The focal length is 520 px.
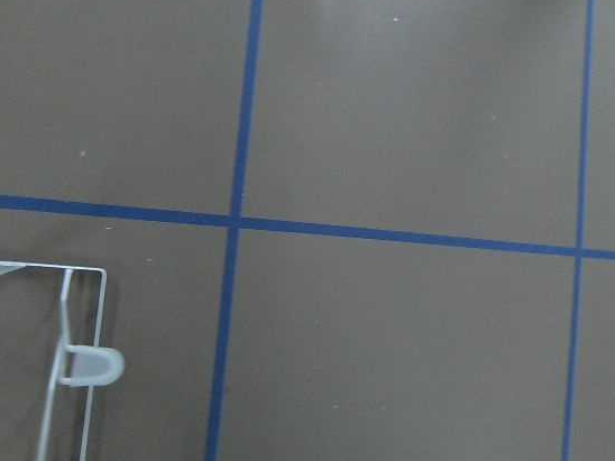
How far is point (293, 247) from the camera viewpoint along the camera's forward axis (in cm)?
47.8

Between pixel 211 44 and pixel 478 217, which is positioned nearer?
pixel 211 44

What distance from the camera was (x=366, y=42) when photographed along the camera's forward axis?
19.87 inches

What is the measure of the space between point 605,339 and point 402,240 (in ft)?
0.967

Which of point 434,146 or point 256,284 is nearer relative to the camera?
point 256,284

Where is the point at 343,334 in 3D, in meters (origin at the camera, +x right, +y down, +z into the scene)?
(0.035, 0.099, 0.493)

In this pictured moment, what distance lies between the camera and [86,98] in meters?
0.422

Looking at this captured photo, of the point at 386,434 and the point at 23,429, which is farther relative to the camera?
the point at 386,434

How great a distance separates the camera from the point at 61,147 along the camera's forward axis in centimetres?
41.5

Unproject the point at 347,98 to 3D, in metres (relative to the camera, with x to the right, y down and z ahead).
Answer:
(0.038, -0.127, 0.497)

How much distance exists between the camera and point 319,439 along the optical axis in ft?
1.583

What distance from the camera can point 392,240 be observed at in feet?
1.678

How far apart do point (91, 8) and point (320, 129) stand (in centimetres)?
21.5

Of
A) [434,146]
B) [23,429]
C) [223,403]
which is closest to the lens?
[23,429]

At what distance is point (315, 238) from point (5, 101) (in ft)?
0.900

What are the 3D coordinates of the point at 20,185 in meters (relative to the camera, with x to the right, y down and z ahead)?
(-0.220, -0.035, 0.406)

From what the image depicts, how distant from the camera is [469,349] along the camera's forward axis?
21.24 inches

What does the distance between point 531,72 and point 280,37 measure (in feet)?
0.956

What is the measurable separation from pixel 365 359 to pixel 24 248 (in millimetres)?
309

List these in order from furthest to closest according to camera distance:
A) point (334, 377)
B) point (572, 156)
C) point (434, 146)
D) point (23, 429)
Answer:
point (572, 156) > point (434, 146) > point (334, 377) > point (23, 429)

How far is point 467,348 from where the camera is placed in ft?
1.766

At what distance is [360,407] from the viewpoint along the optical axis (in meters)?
0.497

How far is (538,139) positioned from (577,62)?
4.42 inches
